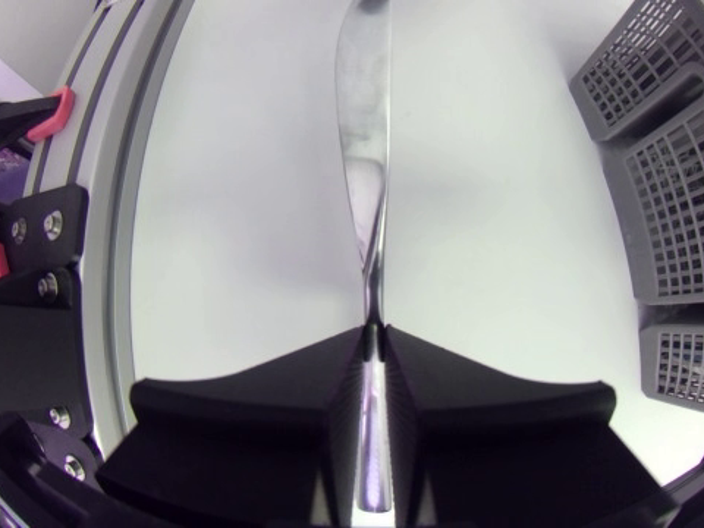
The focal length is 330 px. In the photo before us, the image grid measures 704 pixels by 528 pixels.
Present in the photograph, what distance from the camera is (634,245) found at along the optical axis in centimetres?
13.8

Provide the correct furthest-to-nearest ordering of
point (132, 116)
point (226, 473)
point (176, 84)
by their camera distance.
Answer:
point (176, 84), point (132, 116), point (226, 473)

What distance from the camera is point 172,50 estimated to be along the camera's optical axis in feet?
0.564

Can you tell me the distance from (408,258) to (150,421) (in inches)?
5.02

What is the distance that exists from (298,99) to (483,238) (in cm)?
12.1

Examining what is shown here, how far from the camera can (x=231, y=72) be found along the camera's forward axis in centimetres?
16.8

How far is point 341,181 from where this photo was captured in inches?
6.16

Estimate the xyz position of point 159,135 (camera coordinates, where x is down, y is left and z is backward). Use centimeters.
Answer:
(-7.4, 11.7, -16.5)

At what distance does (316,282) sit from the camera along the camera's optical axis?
0.495 feet

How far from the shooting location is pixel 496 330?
145 mm

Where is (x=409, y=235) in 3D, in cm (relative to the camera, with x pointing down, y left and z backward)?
(-1.3, -2.7, -15.2)

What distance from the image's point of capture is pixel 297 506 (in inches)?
1.27

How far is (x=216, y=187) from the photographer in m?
0.159

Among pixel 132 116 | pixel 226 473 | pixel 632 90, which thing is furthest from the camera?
pixel 132 116

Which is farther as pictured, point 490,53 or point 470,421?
point 490,53

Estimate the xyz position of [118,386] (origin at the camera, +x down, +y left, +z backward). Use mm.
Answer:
(64, 121, -132)

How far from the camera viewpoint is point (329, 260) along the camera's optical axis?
152 millimetres

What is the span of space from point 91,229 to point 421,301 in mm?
161

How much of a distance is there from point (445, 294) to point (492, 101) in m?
0.111

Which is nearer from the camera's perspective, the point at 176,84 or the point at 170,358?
the point at 170,358

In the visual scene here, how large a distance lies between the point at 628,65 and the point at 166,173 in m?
0.259

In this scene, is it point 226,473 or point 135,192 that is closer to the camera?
point 226,473

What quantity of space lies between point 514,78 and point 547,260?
0.367ft
